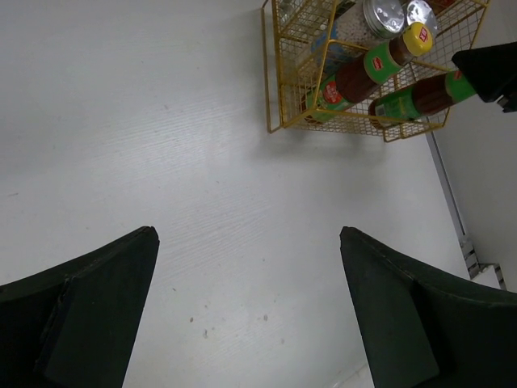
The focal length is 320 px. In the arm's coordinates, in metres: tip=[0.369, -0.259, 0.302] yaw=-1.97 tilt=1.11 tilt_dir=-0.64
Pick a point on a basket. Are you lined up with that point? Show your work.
Basket: at (292, 46)
Going straight down, the gripper lands at: (160, 245)
Error right in the picture: about 0.187 m
Error up in the picture: about 0.314 m
Picture right, in the arm's axes = (cos(yaw), sin(yaw)) = (cos(-1.97), sin(-1.97)) = (-0.389, -0.921)
Picture up, in the arm's axes = (-sin(yaw), cos(yaw)) = (0.921, -0.389)
Move = error right * picture right + error up * picture up = 0.187 * (-0.389, -0.921) + 0.314 * (0.921, -0.389) = (0.216, -0.294) m
Goal = tip + move = (0.369, -0.259) + (0.216, -0.294) = (0.585, -0.553) m
Length of the move = sqrt(0.216^2 + (-0.294)^2) = 0.365 m
Lined up (within 0.02 m)? 0.365 >= 0.02, so no
